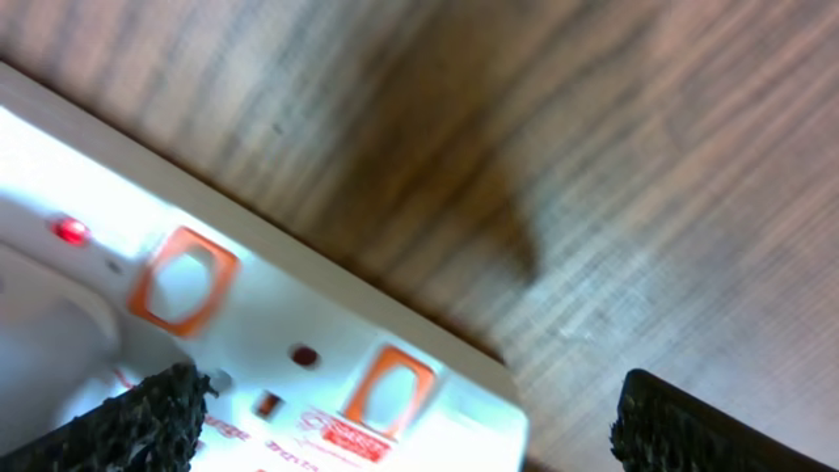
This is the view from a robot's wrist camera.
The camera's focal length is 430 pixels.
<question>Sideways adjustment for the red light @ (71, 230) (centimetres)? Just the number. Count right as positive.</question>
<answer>-6.8</answer>
